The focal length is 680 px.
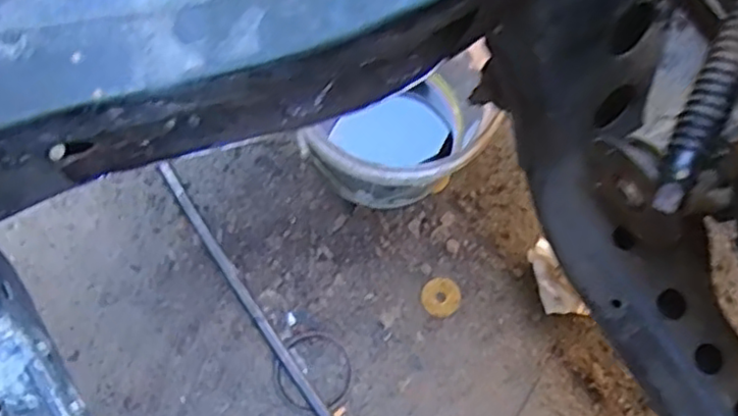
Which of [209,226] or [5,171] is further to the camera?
[209,226]

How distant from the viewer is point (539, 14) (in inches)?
20.99

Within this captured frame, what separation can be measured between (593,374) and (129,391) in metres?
0.679

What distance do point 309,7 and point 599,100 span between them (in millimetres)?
298

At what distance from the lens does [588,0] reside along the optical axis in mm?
532

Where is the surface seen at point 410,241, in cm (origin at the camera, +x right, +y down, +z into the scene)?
(6.3, 5.0, 103.1)

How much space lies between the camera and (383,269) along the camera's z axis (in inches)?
40.13

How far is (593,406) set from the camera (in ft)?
3.279

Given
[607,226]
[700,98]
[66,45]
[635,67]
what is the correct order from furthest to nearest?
[607,226] → [635,67] → [700,98] → [66,45]

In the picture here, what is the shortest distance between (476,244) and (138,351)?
52.7 centimetres

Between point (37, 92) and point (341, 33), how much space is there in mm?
221

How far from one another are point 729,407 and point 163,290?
29.21 inches

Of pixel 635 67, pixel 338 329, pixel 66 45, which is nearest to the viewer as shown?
pixel 66 45

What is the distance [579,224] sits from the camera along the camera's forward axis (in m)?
0.694

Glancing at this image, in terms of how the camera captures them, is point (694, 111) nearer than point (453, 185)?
Yes

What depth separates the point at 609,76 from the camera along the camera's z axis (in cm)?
60.9

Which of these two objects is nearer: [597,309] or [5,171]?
[5,171]

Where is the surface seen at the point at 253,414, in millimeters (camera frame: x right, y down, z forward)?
(-166, 296, 972)

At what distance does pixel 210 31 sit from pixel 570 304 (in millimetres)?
722

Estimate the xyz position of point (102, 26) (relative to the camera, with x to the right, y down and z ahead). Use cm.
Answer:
(-19.3, -13.1, 48.9)

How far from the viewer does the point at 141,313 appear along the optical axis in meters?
0.991

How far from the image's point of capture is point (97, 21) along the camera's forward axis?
1.605 feet

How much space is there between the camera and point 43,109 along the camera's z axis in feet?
1.574
